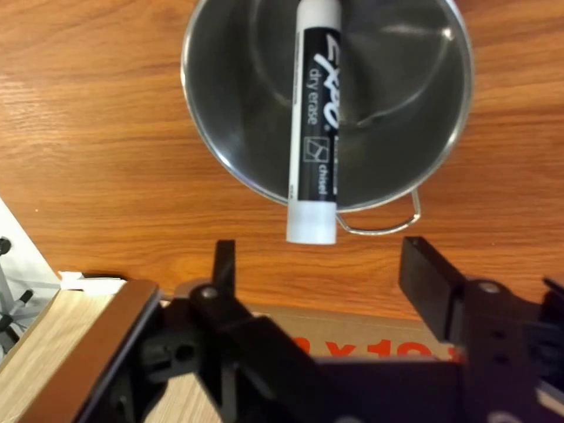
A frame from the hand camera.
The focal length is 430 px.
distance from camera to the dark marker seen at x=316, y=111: 0.164 metres
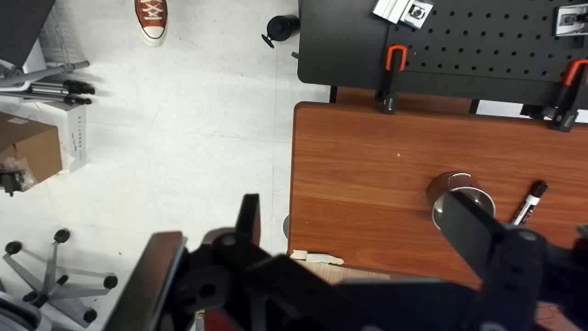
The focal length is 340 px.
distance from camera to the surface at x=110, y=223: 1.789 metres
